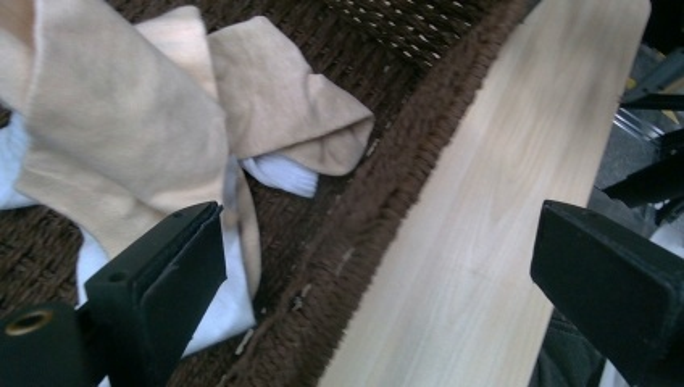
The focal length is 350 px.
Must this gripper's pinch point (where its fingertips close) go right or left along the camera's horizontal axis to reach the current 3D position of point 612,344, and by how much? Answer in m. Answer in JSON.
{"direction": "right", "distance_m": 0.044}

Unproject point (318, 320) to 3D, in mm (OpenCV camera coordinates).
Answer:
(-8, 43, 119)

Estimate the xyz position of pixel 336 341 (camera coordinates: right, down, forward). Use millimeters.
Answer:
(-2, 47, 112)

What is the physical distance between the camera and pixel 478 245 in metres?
0.26

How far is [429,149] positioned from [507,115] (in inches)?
7.75

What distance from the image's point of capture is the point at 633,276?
0.06 m

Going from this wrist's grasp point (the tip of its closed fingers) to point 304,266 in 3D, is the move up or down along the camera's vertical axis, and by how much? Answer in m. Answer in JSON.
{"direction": "down", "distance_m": 0.030}

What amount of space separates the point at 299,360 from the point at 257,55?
17.2cm

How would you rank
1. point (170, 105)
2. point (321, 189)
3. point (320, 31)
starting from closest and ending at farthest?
point (170, 105)
point (321, 189)
point (320, 31)

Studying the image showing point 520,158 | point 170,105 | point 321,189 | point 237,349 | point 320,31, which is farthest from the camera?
point 520,158

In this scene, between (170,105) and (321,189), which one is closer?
(170,105)

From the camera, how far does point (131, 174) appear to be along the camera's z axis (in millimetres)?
154

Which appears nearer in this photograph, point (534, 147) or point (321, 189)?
point (321, 189)

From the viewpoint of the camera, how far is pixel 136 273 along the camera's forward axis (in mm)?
60

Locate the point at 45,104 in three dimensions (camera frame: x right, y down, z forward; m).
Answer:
(-0.102, -0.031, 0.120)

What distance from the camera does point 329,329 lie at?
0.366 ft

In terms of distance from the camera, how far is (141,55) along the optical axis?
0.467 ft

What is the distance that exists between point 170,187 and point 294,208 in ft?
0.25

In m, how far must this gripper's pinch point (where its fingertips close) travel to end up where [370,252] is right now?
0.01

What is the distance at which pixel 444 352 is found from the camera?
0.761 ft

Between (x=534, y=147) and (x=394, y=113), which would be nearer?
(x=394, y=113)

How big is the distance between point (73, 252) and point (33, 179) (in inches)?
2.05

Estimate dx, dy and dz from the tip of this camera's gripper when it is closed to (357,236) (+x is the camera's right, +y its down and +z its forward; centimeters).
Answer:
(-0.4, 0.9, 2.3)

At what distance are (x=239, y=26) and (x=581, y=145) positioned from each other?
29.1 centimetres

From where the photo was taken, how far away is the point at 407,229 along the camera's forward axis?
24.4 cm

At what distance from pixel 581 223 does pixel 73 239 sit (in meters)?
0.23

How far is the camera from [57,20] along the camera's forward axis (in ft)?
0.38
